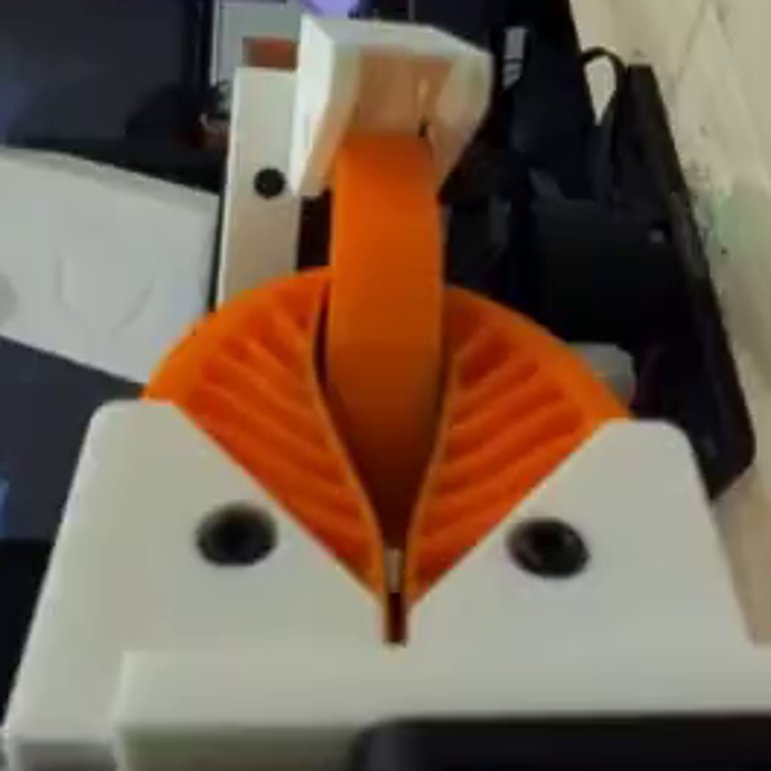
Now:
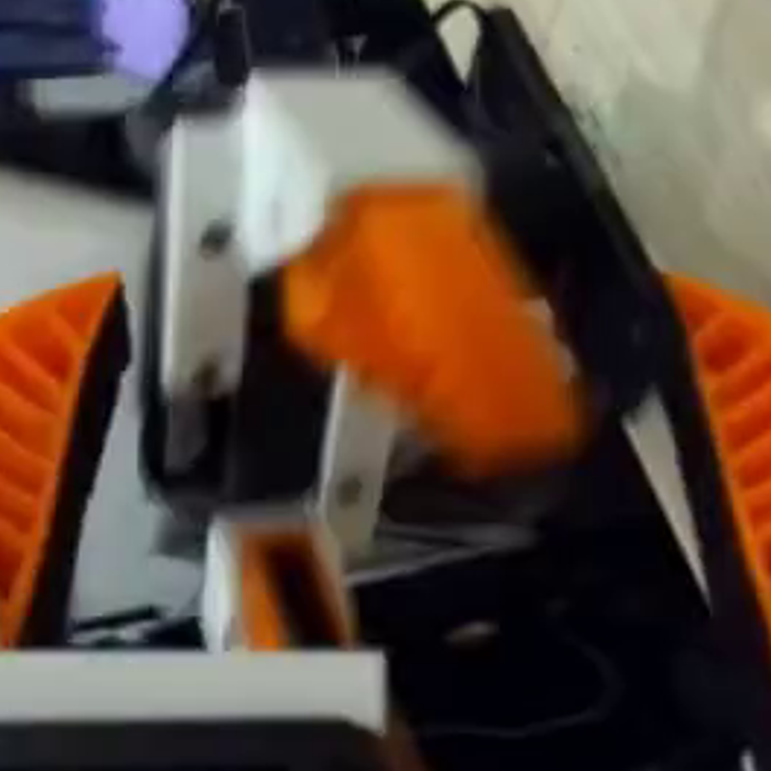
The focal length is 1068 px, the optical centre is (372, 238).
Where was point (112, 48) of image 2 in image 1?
out of view
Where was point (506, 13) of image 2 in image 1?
[645, 70]
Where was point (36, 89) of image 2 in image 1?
[213, 6]
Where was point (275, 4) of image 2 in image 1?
out of view
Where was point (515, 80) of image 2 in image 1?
[639, 141]
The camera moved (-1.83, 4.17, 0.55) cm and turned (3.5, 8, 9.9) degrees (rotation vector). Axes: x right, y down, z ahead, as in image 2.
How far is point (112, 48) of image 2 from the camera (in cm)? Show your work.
Match in image 1: out of view, so can't triangulate
Estimated depth: about 199.2 cm
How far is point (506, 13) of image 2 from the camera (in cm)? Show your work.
Match in image 1: (645, 70)
Lens distortion: small
Corrected for the turn = (645, 70) rotated by (-3.5, -8, -9.9) degrees = (464, 109)
Parallax in y = 109 - 13 = 96 px
Pixels from centre = 109 - 238 = -129 px
Depth = (focal length * move down - pixels from centre * move ahead) / parallax = (1068 * 4.17 - (-129) * 0.55) / 96 = (4453.56 - (-70.95)) / 96 = 4524.51 / 96 = 47.1 cm
